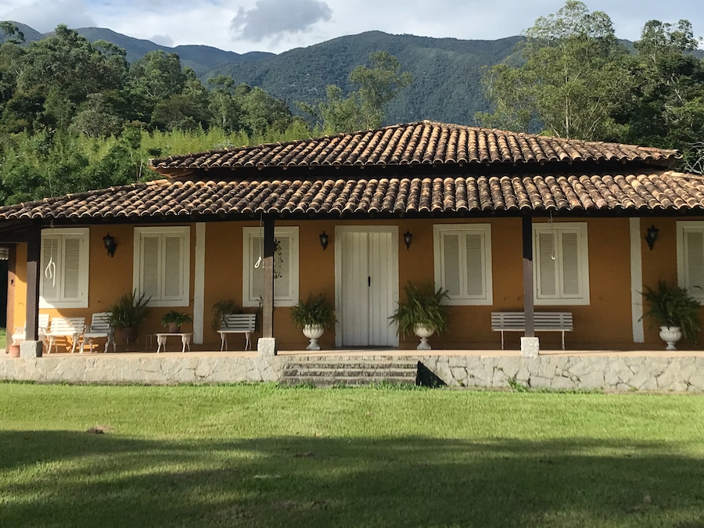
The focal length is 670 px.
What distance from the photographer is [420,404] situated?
8.76 m

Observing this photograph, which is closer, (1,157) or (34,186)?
(34,186)

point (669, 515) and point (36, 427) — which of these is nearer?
point (669, 515)

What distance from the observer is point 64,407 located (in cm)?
891

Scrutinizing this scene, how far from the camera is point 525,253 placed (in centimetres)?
1053

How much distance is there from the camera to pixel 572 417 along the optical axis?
7936 millimetres

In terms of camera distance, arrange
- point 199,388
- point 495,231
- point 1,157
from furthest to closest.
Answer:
1. point 1,157
2. point 495,231
3. point 199,388

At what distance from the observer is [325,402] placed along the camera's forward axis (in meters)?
9.05

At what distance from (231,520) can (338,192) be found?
320 inches

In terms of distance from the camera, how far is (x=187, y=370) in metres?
11.1

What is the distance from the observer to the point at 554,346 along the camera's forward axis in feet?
39.5

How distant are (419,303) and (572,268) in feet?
9.73

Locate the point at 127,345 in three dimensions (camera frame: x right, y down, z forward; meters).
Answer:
(-4.23, 1.54, 12.88)

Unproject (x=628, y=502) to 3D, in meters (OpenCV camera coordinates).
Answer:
(1.92, 1.66, 4.53)

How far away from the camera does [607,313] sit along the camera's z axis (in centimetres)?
1197

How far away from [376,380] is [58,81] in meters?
54.6

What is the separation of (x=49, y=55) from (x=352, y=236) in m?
58.4

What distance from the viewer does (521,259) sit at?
40.3 ft

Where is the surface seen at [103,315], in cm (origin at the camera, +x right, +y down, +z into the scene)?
(-464, 97, 1281)

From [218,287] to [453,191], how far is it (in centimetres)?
484

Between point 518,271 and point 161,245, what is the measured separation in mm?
6845

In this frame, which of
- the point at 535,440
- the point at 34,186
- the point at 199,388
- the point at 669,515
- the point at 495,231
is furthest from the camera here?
the point at 34,186

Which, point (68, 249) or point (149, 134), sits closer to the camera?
point (68, 249)
